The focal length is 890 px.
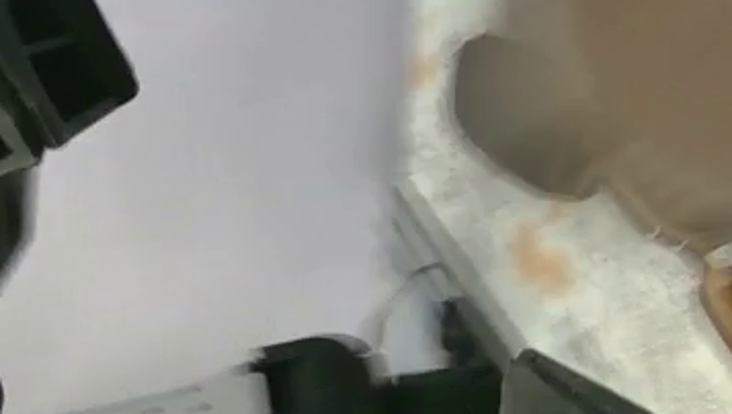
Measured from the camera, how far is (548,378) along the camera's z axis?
5.04 inches

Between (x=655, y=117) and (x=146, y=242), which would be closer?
(x=655, y=117)

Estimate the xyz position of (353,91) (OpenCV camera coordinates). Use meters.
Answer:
(-0.013, -0.100, 0.781)

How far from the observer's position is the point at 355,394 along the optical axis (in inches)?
20.41

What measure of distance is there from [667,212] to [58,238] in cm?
55.7

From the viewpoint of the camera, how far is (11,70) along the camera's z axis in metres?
0.223

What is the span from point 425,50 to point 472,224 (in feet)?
0.520

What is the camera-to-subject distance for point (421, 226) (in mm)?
723

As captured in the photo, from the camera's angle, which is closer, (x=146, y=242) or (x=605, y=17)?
(x=605, y=17)

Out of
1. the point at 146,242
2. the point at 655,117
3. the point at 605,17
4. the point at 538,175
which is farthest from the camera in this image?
the point at 146,242

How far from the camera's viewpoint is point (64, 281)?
786 millimetres

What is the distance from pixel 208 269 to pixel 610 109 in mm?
486

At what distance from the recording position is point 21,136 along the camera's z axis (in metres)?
0.227

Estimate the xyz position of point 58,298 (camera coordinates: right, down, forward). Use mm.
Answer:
(-285, 84, 790)

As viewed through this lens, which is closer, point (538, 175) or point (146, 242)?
point (538, 175)

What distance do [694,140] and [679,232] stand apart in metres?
0.038

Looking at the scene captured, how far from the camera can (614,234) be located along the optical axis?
42.0 cm

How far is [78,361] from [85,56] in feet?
2.056

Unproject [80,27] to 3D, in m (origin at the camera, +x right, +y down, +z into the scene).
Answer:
(-0.085, -0.053, 0.257)

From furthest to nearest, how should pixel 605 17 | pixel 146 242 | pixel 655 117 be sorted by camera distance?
pixel 146 242, pixel 605 17, pixel 655 117

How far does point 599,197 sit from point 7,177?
0.268 meters

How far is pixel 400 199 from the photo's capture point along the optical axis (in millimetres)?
784

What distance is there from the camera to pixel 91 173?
2.469 feet
